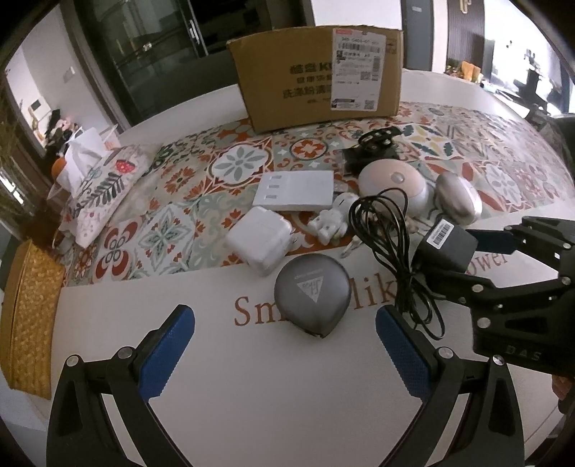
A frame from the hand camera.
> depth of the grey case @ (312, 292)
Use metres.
That's 0.141 m.
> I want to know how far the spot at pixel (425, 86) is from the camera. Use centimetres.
Close to 37.0 cm.
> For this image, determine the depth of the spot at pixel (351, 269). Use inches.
6.8 in, roughly.
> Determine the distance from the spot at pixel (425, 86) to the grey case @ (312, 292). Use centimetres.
Roughly 59.9 cm.
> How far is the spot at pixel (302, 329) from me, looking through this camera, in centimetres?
That's 14.1 cm.
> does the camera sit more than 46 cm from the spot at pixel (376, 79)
No.
